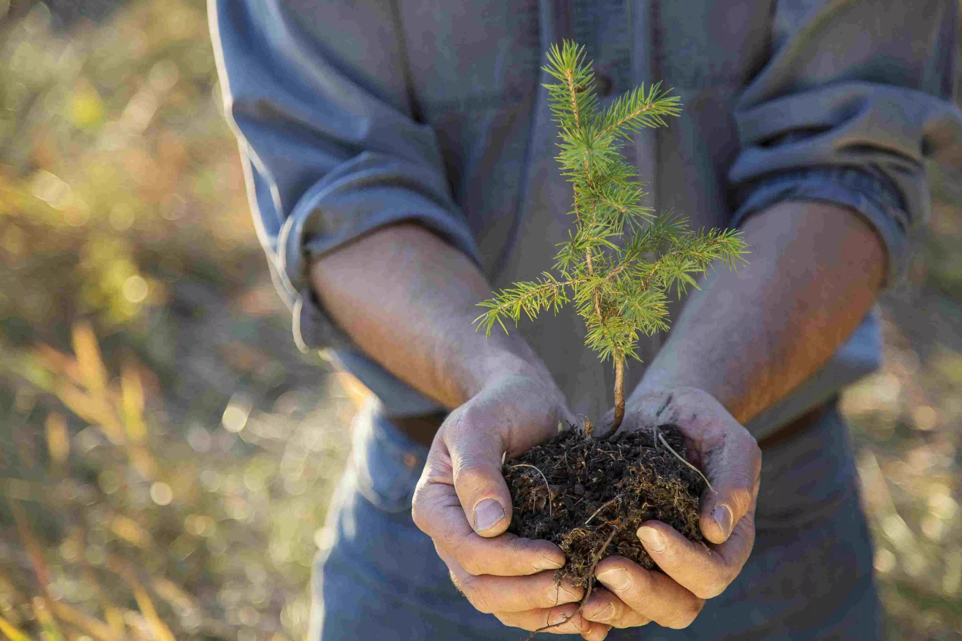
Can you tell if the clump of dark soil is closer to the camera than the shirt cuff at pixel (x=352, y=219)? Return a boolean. true
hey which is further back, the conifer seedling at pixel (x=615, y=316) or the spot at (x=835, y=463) the spot at (x=835, y=463)
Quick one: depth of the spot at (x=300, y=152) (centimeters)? approx. 90.2 cm
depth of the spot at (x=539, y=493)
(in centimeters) approx. 75.6 cm
